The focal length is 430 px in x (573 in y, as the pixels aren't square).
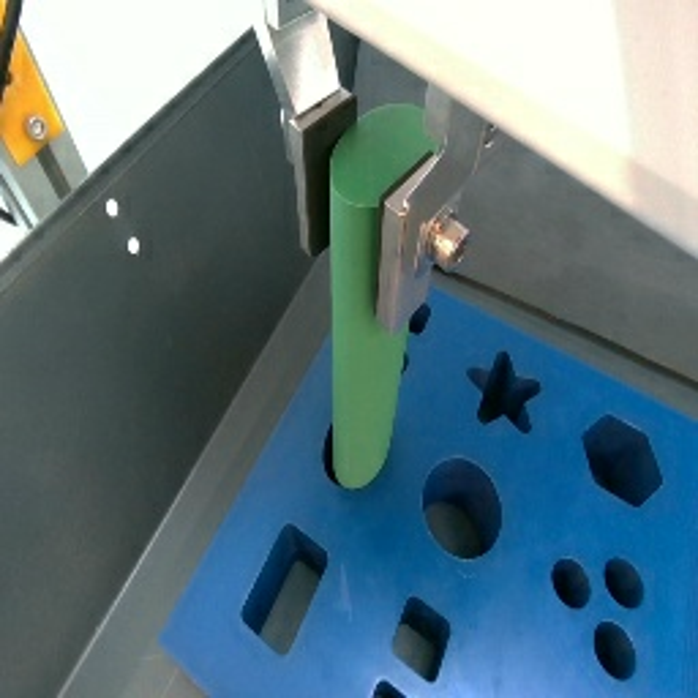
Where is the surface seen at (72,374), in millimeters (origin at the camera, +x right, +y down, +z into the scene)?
(-143, 10, 225)

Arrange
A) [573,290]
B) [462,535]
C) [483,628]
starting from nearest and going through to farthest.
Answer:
1. [483,628]
2. [462,535]
3. [573,290]

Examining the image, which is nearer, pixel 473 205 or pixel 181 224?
pixel 181 224

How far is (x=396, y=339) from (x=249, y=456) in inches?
7.02

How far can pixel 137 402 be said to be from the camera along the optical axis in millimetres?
260

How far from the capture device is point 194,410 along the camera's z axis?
0.30m

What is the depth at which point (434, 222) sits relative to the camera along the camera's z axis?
0.378ft

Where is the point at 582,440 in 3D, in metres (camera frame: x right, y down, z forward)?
(0.144, 0.041, 0.252)

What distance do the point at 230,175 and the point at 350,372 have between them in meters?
0.18

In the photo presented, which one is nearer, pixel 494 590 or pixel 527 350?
pixel 494 590

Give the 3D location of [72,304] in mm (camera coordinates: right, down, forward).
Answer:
(-140, -18, 220)

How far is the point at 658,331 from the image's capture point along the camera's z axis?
1.060ft

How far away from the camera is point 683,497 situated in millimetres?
233

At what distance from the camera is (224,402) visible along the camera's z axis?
321 mm

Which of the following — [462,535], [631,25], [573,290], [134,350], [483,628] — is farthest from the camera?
[573,290]

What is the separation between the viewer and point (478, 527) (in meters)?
0.27

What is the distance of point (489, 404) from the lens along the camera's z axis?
0.990ft

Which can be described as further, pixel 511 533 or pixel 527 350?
pixel 527 350

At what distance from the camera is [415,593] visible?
0.703 feet

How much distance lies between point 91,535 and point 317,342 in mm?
185

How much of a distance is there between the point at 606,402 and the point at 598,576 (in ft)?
0.28

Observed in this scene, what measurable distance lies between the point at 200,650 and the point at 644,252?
1.184 feet

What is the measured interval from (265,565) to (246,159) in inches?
8.10
